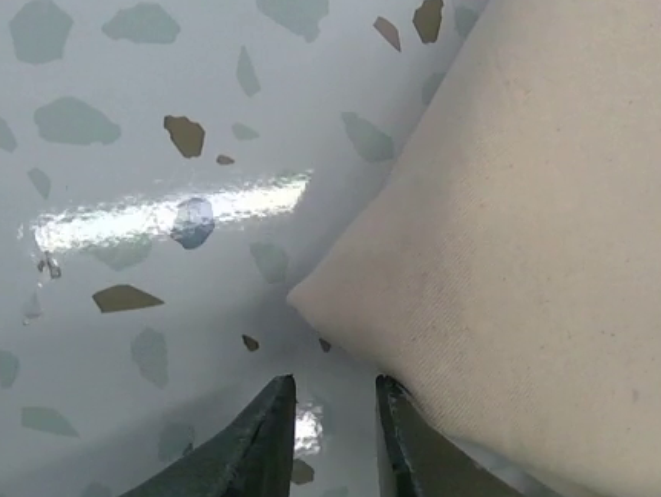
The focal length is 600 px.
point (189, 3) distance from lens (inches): 7.5
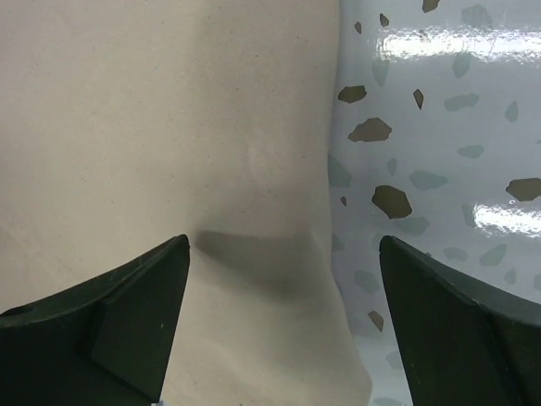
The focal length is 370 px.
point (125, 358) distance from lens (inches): 3.6
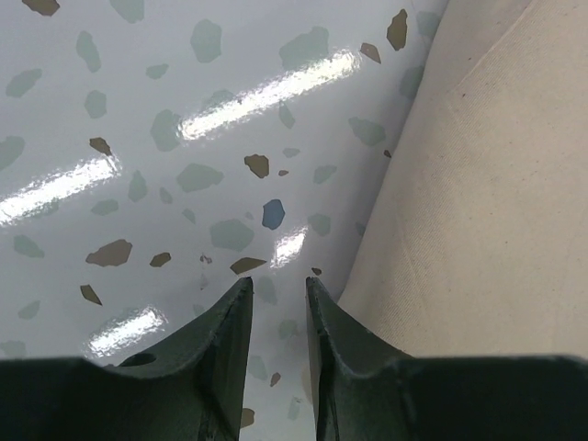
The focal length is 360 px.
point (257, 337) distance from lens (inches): 7.7
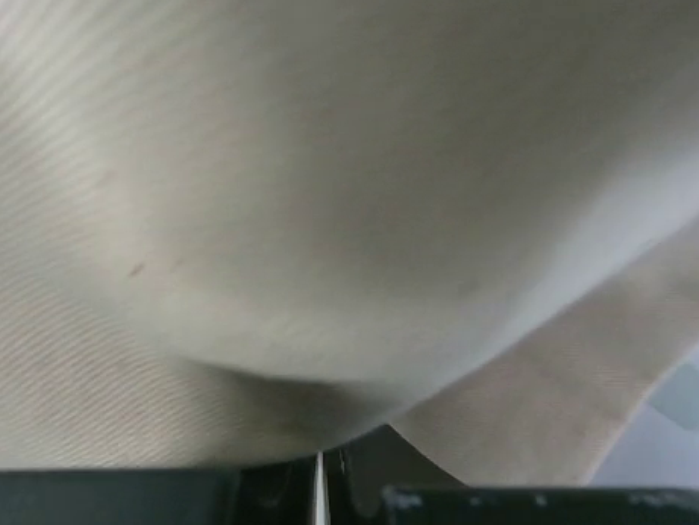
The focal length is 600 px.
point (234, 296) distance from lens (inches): 2.7
